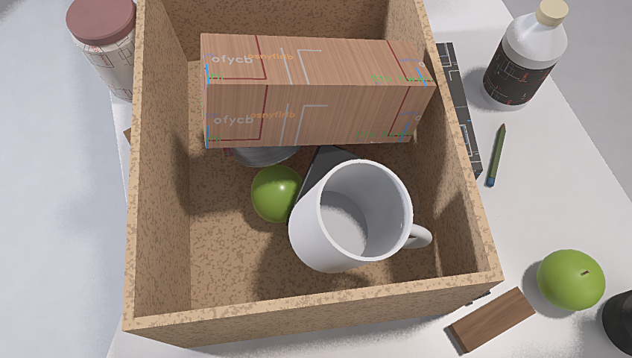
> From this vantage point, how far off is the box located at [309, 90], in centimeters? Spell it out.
thirty-nine centimetres
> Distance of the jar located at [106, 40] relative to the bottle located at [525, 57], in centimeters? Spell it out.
forty-eight centimetres
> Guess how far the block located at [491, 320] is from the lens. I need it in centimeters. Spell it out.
fifty centimetres
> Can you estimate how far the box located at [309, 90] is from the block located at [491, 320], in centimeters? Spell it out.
thirty-two centimetres
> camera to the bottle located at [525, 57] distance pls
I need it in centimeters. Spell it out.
fifty-three centimetres
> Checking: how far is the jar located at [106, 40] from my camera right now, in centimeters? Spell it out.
fifty-four centimetres
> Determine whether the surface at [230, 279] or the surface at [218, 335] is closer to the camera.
the surface at [218, 335]
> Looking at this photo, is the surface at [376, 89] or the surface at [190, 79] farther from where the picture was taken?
the surface at [190, 79]
